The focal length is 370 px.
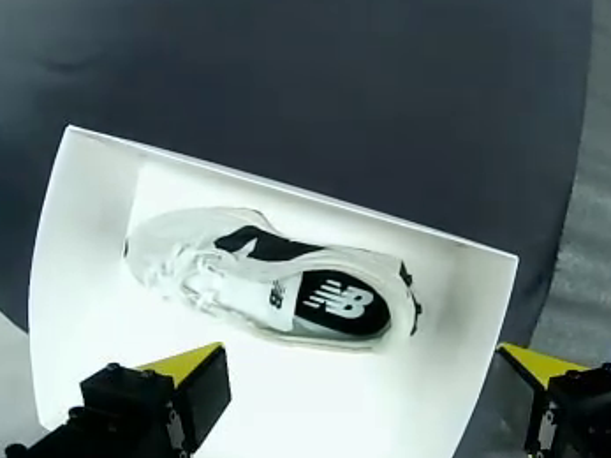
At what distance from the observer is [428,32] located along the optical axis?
36.2 cm

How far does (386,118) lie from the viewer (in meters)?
0.37

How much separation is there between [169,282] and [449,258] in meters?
0.27

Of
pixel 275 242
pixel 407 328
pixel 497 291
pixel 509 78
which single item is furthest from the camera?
pixel 509 78

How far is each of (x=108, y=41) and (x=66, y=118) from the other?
4.79 inches

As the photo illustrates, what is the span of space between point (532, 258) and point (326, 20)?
0.36m

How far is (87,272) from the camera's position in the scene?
35.4 cm

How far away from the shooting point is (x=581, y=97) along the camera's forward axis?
335mm

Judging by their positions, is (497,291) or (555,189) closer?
(497,291)

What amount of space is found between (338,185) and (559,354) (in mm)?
326

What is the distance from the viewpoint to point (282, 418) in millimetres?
385

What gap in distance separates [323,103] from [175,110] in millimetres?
175

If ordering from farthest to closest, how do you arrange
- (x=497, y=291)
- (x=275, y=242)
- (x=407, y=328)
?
(x=275, y=242)
(x=407, y=328)
(x=497, y=291)

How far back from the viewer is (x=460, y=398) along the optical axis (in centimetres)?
24.4

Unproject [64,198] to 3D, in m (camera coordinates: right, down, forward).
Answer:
(-0.228, -0.025, 0.294)

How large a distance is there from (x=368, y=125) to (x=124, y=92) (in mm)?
313

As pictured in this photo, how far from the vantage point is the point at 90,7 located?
430 millimetres

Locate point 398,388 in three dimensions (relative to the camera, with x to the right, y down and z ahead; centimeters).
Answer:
(9.6, 17.4, 36.8)

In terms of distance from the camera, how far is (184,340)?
401mm

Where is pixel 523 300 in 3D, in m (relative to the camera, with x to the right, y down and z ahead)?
(0.234, 0.082, 0.350)

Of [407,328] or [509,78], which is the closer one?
[407,328]

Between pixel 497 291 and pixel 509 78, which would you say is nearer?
pixel 497 291

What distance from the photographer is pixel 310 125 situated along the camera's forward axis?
0.38 m
